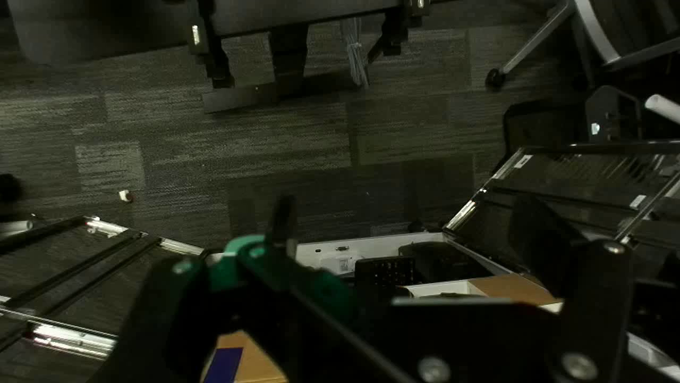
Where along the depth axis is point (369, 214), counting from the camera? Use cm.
183.7 centimeters.
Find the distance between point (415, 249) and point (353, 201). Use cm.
46.6 centimeters.
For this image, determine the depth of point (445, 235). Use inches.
64.6 inches.
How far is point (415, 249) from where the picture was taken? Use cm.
144.9 centimeters.
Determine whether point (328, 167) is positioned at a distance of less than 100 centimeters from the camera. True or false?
False.
